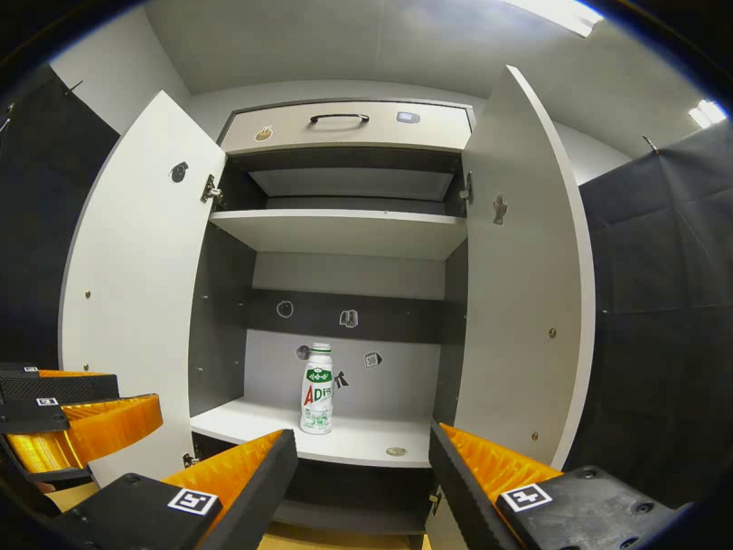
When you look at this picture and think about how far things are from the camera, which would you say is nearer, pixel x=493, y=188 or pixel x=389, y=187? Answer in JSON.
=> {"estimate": "pixel x=493, y=188"}
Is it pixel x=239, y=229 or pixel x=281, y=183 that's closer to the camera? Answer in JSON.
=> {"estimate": "pixel x=239, y=229"}
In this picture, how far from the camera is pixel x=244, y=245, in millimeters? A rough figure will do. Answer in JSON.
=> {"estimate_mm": 633}
